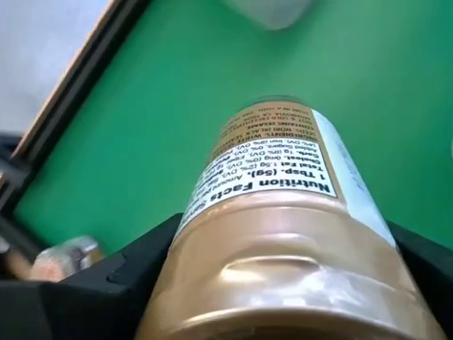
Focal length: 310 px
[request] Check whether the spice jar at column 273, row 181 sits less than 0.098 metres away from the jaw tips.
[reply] Yes
